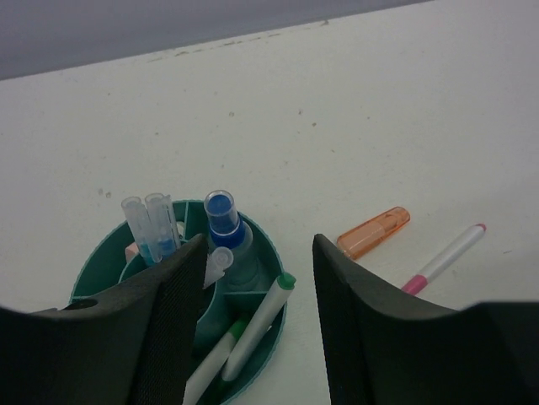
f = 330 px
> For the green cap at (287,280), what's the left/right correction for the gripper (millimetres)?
right 16 mm
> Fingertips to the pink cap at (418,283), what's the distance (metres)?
approx. 0.218 m
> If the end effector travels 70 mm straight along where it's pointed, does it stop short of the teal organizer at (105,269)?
no
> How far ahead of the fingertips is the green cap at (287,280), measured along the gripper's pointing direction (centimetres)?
approx. 2.2 cm
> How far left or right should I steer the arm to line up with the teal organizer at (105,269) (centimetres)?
left 12.2 cm
